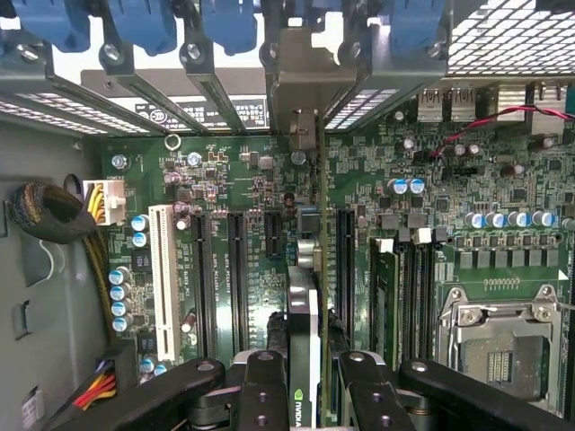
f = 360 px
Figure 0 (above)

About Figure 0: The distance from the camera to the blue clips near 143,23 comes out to 77 mm.
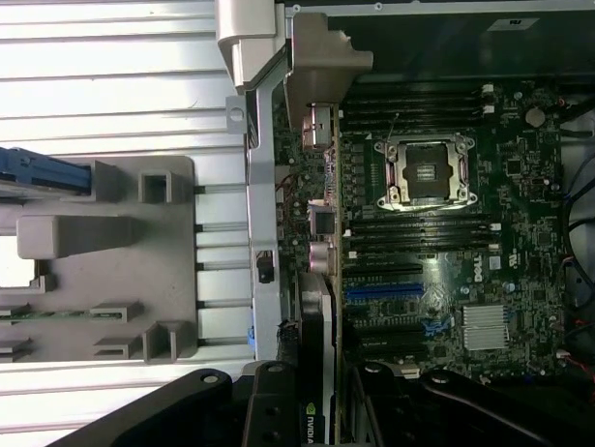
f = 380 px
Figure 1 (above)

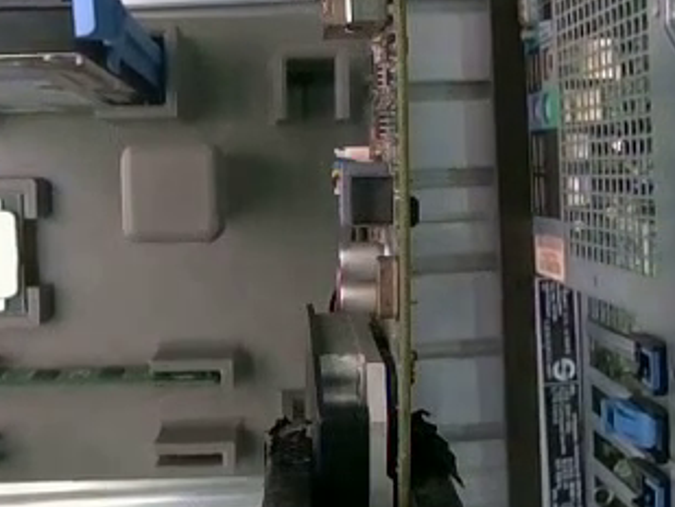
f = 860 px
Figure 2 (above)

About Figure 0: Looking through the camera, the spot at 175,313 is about 199 mm away.
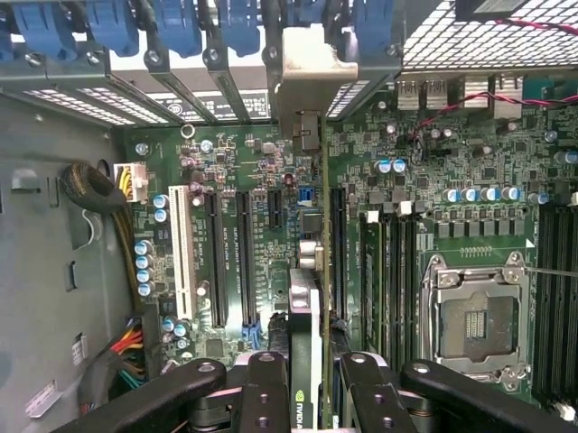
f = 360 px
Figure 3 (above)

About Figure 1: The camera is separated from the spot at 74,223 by 273 mm.
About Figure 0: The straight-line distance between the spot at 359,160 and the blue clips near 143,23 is 144 mm.
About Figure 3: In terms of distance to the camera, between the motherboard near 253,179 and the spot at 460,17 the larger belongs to the motherboard near 253,179.
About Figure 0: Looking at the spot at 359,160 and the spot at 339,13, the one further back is the spot at 359,160.
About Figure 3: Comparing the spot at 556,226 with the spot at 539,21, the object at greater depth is the spot at 556,226.
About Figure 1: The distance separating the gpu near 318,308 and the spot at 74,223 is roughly 217 mm.
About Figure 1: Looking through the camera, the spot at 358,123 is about 377 mm away.
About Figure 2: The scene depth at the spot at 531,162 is 378 mm.
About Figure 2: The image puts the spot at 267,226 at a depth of 390 mm.
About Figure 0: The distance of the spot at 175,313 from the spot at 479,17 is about 191 mm.
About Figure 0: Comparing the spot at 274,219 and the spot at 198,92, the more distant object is the spot at 274,219.
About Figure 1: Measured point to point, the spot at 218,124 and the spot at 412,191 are 210 mm apart.
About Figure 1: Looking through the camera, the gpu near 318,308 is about 139 mm away.
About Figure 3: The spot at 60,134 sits 172 mm from the camera.
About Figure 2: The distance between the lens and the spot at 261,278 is 392 mm.
